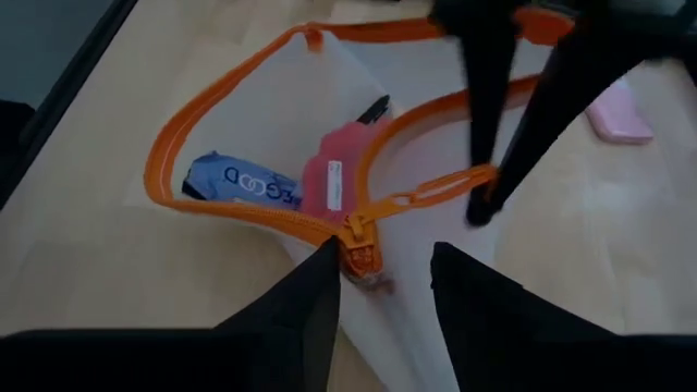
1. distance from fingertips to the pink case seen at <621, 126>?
441 mm.
